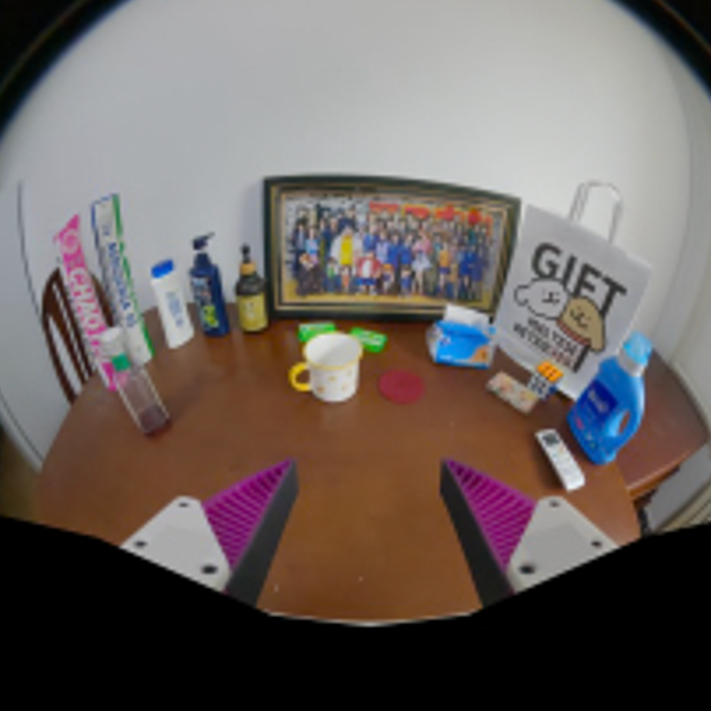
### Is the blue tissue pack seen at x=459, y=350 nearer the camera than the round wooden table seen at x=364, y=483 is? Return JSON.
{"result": false}

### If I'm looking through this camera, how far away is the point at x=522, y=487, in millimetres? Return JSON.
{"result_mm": 399}

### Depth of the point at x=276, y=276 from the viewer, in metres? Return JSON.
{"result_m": 0.686}

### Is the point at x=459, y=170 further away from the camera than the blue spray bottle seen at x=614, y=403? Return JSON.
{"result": true}

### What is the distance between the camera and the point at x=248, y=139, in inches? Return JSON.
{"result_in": 21.6}

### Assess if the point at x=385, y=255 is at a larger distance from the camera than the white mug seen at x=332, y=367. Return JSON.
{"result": true}

